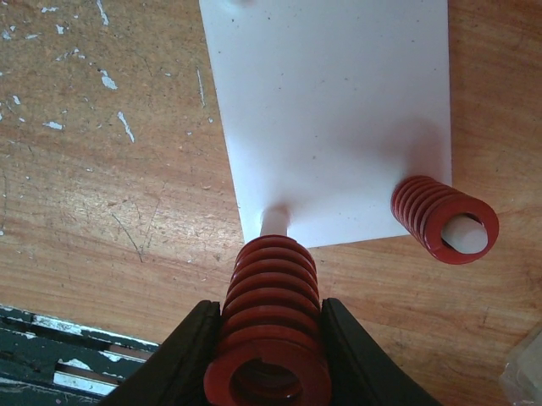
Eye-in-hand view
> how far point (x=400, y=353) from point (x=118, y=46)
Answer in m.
0.266
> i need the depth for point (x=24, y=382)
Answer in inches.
10.0
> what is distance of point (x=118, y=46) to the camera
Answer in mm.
185
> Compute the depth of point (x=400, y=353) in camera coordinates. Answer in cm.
22.8
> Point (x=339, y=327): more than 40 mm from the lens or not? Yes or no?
yes
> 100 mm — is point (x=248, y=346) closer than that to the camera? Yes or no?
yes
